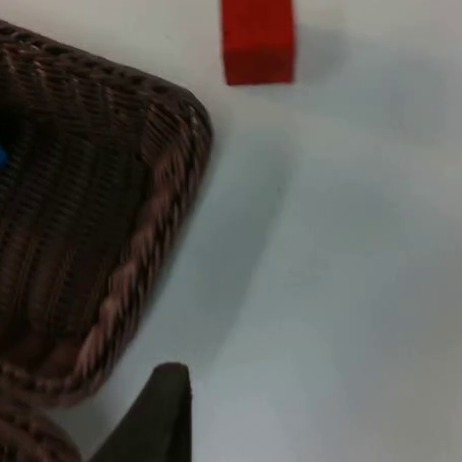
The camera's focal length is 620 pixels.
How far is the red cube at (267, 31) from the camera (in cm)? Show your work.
Physical size ~ 4.7 cm
Opposite edges: (221, 33), (294, 30)
Apparent size = sqrt((294 - 221)**2 + (33 - 30)**2) = 73 px
Depth = focal length * physical size / apparent size = 620 * 4.7 / 73 = 39.9 cm
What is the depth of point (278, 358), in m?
0.389
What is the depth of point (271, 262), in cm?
40.6
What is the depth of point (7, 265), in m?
0.401
